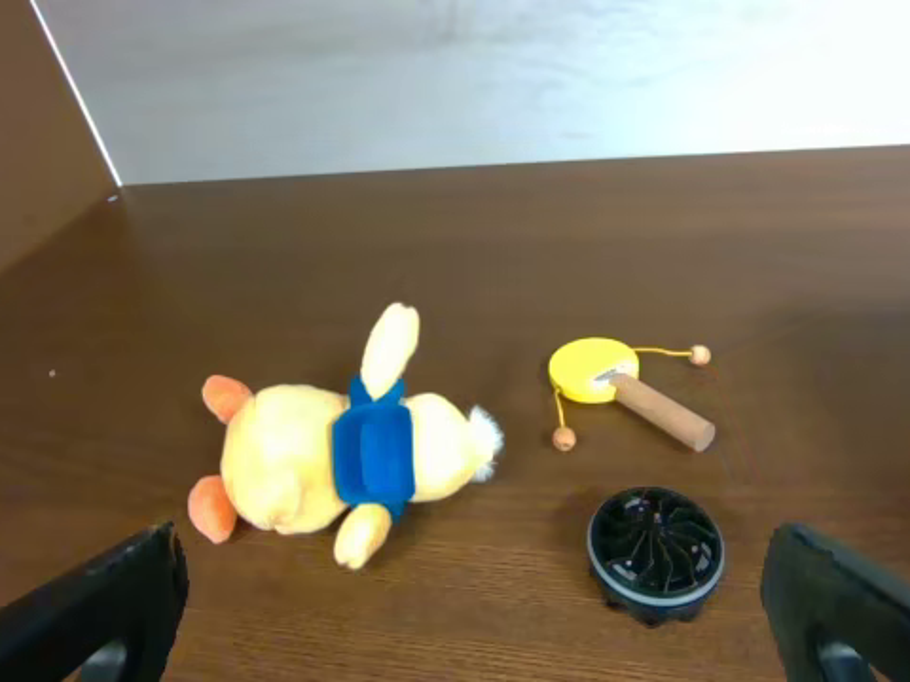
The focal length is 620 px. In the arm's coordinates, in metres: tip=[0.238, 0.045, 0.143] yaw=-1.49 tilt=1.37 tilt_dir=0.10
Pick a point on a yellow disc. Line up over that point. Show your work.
Yellow disc: at (586, 358)
Going straight down, the gripper lands: below the image
Gap right in the image ≈ 0.046 m
Gap up in the image ≈ 0.214 m
Image right, in the arm's axes = (cos(yaw), sin(yaw)) = (cos(-1.49), sin(-1.49)) = (0.081, -0.997)
Image up, in the arm's axes = (-sin(yaw), cos(yaw)) = (0.997, 0.081)
Move = gap right * image right + gap up * image up = 0.046 * (0.081, -0.997) + 0.214 * (0.997, 0.081) = (0.217, -0.029) m
Target = tip + move = (0.238, 0.045) + (0.217, -0.029) = (0.455, 0.016) m
Distance to move = sqrt(0.217^2 + (-0.029)^2) = 0.219 m
Already lined up (within 0.02 m)? 0.219 >= 0.02, so no
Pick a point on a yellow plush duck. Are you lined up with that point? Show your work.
Yellow plush duck: at (368, 451)
Going straight down, the gripper lands: below the image
Gap right in the image ≈ -0.058 m
Gap up in the image ≈ 0.124 m
Image right, in the arm's axes = (cos(yaw), sin(yaw)) = (cos(-1.49), sin(-1.49)) = (0.081, -0.997)
Image up, in the arm's axes = (-sin(yaw), cos(yaw)) = (0.997, 0.081)
Move = gap right * image right + gap up * image up = -0.058 * (0.081, -0.997) + 0.124 * (0.997, 0.081) = (0.119, 0.068) m
Target = tip + move = (0.238, 0.045) + (0.119, 0.068) = (0.357, 0.113) m
Distance to move = sqrt(0.119^2 + 0.068^2) = 0.137 m
Lined up (within 0.02 m)? 0.137 >= 0.02, so no
